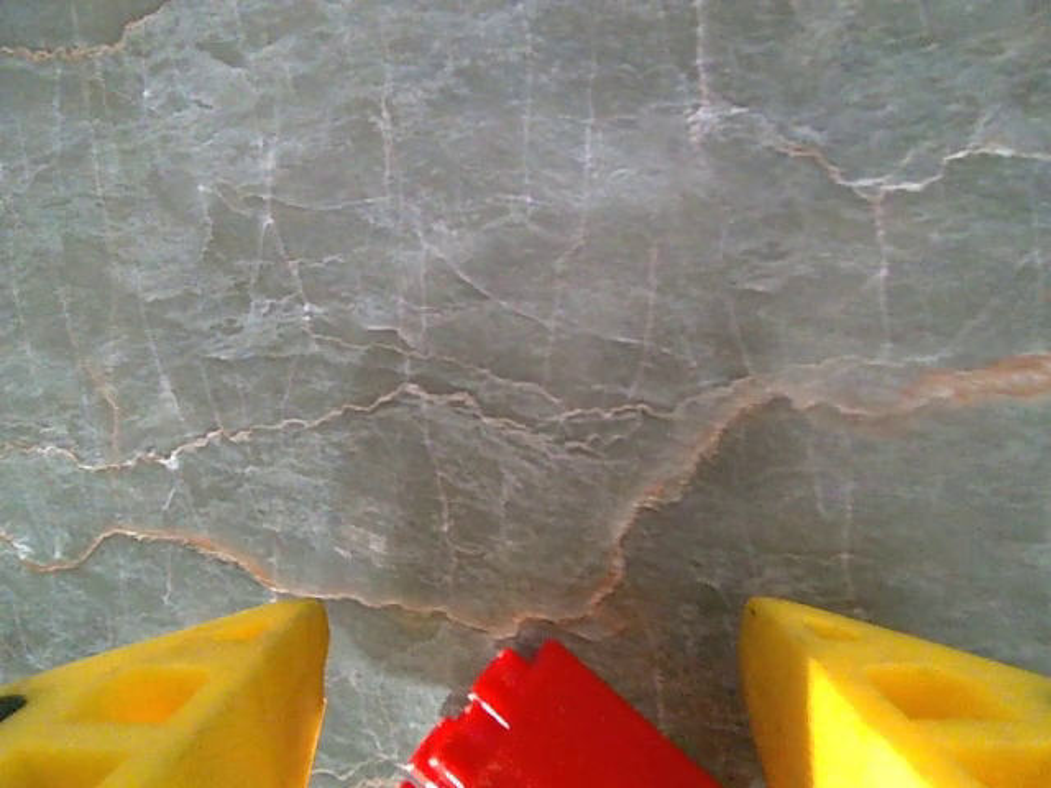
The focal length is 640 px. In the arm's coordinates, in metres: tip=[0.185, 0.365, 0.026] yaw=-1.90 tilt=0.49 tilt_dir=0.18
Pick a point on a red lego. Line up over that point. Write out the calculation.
Red lego: at (550, 741)
Spot straight below the gripper: (549, 606)
Error right in the picture ≈ 0.003 m
Error up in the picture ≈ -0.014 m
Picture right, in the arm's axes = (cos(yaw), sin(yaw)) = (cos(-1.90), sin(-1.90)) = (-0.323, -0.946)
Picture up, in the arm's axes = (-sin(yaw), cos(yaw)) = (0.946, -0.323)
Move = error right · picture right + error up · picture up = 0.003 · (-0.323, -0.946) + (-0.014) · (0.946, -0.323) = (-0.014, 0.002) m
Goal = tip + move = (0.185, 0.365) + (-0.014, 0.002) = (0.171, 0.367) m
Distance to move = √((-0.014)² + 0.002²) = 0.014 m
Lined up to begin with (within 0.02 m)? 0.014 < 0.02, so yes
